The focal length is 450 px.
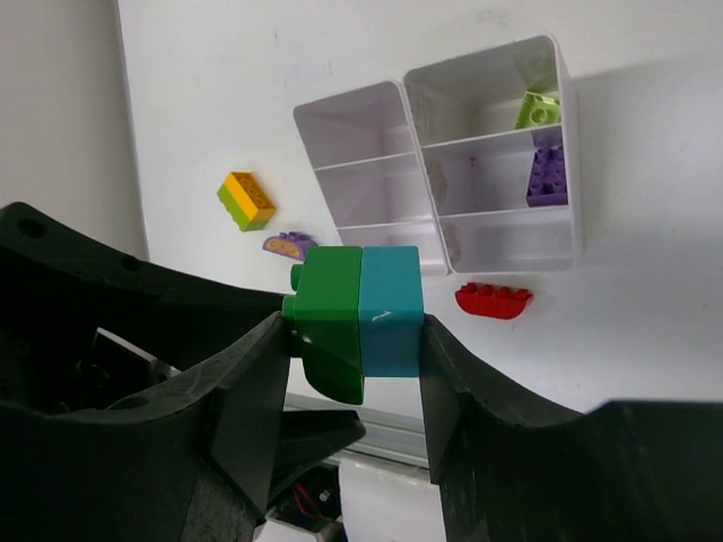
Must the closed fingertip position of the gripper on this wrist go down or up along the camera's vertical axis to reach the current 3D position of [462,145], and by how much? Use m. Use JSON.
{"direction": "up", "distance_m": 0.106}

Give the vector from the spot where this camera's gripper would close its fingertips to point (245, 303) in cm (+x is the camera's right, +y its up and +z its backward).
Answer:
(-4.1, 0.6, -1.7)

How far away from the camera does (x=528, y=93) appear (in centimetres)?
35.2

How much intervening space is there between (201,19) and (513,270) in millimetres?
501

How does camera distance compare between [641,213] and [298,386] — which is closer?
[641,213]

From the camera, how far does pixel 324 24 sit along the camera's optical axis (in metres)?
0.469

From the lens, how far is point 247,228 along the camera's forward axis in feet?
1.746

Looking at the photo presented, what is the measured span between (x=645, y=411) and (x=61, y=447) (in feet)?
0.176

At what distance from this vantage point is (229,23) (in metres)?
0.537

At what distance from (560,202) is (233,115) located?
16.33 inches

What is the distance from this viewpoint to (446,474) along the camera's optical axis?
0.090 meters

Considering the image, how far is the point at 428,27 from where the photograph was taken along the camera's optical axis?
412mm

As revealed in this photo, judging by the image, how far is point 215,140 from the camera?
1.897 feet

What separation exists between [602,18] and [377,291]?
33.8 centimetres

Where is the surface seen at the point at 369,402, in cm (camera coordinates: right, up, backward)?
(-0.2, -15.5, -51.0)

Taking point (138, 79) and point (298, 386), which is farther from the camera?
point (138, 79)

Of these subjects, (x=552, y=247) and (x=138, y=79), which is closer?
(x=552, y=247)

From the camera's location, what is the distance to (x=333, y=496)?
21.79 inches

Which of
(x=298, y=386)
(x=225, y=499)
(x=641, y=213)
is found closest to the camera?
(x=225, y=499)

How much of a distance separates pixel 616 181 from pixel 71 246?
0.365 meters

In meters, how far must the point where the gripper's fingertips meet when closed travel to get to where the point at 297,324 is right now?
0.024

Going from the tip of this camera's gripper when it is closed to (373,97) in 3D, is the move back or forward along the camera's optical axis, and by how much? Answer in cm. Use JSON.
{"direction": "forward", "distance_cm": 18.0}

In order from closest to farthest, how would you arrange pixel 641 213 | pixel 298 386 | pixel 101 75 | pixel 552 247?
pixel 641 213 < pixel 552 247 < pixel 298 386 < pixel 101 75

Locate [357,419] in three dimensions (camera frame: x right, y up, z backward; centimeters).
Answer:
(-0.5, -5.2, -15.2)

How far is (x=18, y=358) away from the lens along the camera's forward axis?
0.136m

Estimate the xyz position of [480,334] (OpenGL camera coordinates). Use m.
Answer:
(0.106, -0.065, -0.429)

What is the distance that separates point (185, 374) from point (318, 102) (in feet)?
0.914
